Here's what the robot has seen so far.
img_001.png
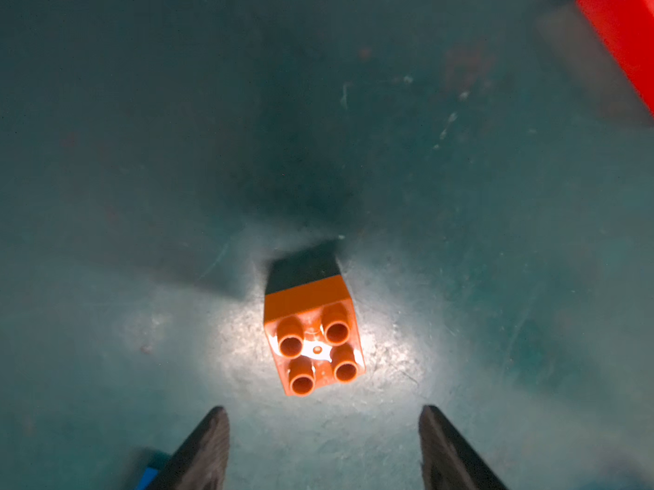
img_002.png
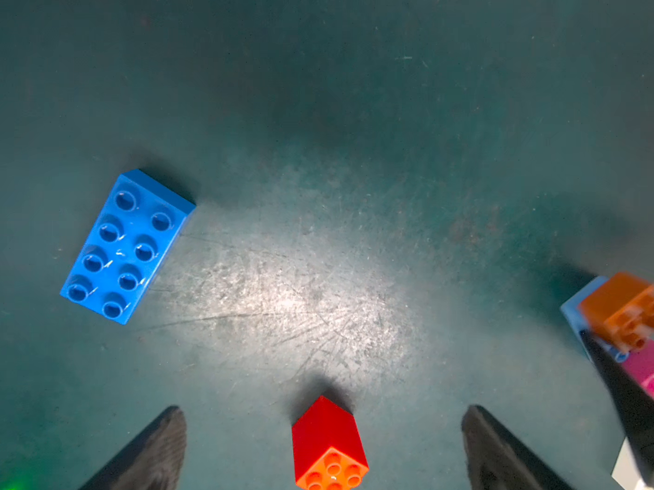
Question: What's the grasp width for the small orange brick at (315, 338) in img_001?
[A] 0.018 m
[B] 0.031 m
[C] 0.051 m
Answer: B

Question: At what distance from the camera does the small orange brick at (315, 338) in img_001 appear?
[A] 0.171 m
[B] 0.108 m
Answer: B

